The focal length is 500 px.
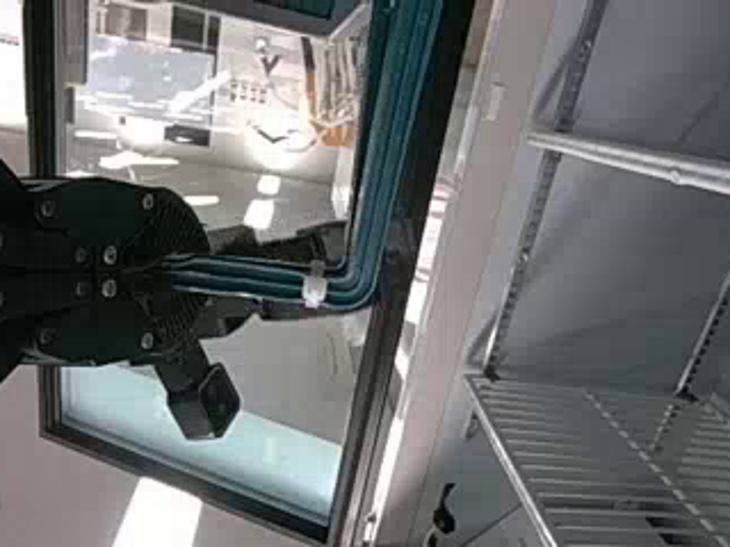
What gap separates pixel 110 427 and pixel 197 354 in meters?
0.61

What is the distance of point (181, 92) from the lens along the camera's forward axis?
66.5cm

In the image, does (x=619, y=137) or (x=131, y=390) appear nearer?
(x=619, y=137)

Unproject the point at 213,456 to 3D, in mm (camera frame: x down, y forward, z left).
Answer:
(314, 843, 260)

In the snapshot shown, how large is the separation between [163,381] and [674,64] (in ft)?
1.90

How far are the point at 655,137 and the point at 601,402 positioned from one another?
317mm

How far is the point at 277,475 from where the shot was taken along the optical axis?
830 millimetres

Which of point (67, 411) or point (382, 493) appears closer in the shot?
point (382, 493)

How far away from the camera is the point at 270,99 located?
0.65 metres

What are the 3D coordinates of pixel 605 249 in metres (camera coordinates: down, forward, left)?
(-0.028, 0.570, -0.277)

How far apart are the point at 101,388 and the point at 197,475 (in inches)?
8.77

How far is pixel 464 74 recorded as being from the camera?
53.5cm

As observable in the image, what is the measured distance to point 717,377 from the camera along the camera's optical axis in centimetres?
64.1

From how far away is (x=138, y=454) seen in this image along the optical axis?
34.12 inches

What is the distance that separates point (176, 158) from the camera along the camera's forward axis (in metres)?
0.69

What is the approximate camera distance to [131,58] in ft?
2.17

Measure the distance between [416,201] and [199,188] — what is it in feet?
1.07

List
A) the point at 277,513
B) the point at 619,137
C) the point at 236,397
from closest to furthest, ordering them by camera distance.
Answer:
1. the point at 236,397
2. the point at 619,137
3. the point at 277,513

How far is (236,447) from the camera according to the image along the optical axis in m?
0.83

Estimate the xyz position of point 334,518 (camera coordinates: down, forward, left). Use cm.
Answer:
(36.4, 73.1, 4.6)

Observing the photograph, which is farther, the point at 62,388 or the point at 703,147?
the point at 62,388

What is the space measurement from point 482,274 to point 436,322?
0.08 meters

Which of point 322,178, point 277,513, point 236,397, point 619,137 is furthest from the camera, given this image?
point 277,513
